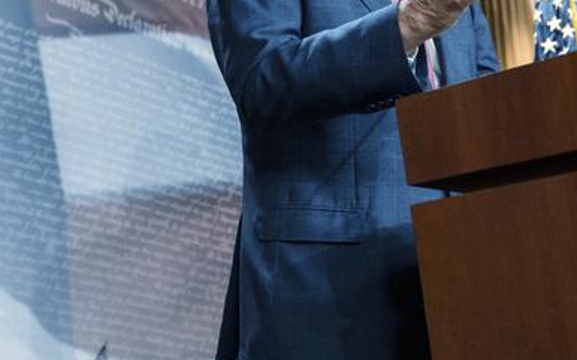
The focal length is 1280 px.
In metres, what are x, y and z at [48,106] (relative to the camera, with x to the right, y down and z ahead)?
(-0.65, -0.20, 3.44)

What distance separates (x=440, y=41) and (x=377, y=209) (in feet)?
0.92

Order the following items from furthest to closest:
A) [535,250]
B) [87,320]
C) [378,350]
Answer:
[87,320] → [378,350] → [535,250]

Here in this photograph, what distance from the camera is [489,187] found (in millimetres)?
1224

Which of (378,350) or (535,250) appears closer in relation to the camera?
(535,250)

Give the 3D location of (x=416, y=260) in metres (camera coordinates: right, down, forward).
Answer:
(0.14, 0.09, 1.40)

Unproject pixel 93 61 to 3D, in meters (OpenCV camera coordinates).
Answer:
(-0.55, -0.33, 3.58)

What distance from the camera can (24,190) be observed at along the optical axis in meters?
3.34

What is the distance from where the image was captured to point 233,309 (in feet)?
5.00

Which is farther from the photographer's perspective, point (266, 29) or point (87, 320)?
point (87, 320)

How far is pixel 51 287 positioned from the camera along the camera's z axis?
3.35m

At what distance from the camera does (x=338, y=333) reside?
1333 millimetres

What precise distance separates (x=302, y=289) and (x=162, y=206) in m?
2.36

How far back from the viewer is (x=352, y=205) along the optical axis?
1.38 metres

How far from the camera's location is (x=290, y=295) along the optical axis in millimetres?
1361

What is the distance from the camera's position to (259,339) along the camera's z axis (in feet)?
4.52

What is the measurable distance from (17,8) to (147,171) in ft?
1.95

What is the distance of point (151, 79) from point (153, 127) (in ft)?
0.46

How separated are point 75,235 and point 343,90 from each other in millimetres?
2256

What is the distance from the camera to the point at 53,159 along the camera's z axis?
3428 millimetres

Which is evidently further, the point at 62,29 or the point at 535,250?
the point at 62,29

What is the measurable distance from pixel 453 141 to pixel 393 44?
0.13 meters

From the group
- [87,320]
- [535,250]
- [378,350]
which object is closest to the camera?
[535,250]
